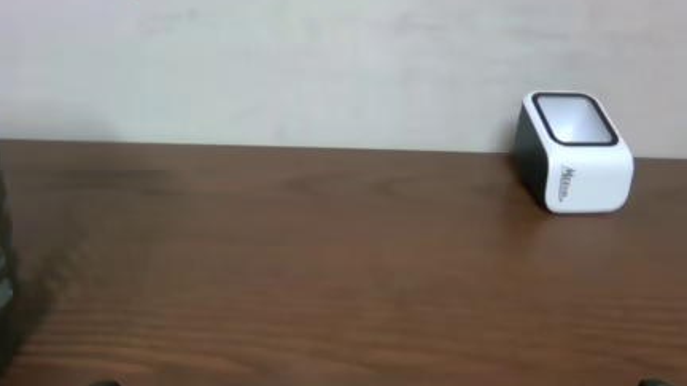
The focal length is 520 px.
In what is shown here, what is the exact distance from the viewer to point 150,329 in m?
0.338

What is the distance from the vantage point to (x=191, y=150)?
0.592 m

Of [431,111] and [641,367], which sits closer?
[641,367]

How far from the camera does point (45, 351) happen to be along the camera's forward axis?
319 mm

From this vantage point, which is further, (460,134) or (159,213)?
(460,134)

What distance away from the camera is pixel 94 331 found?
33.5 cm

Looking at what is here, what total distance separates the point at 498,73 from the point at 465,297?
0.298m

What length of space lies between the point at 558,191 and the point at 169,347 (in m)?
0.358

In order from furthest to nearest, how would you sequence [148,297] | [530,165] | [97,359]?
[530,165] > [148,297] > [97,359]

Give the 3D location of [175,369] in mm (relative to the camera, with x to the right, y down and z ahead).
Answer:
(-101, 106, 310)

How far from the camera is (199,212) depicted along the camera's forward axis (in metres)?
0.472

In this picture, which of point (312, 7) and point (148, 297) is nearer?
point (148, 297)

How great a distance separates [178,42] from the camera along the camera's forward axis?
1.836 ft

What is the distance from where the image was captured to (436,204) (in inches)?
19.89

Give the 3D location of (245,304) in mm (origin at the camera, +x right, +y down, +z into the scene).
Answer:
(-68, 79, 363)

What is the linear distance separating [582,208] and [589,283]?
0.106m

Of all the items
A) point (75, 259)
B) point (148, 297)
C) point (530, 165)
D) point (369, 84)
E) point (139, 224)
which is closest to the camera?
point (148, 297)

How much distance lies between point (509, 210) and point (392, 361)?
0.240m

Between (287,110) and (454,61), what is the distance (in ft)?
0.631

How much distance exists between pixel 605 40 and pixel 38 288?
1.913 ft

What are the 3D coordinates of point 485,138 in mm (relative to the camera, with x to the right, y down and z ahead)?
(169, -64, 609)

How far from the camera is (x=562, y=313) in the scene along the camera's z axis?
0.366 metres

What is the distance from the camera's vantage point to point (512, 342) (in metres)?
0.337
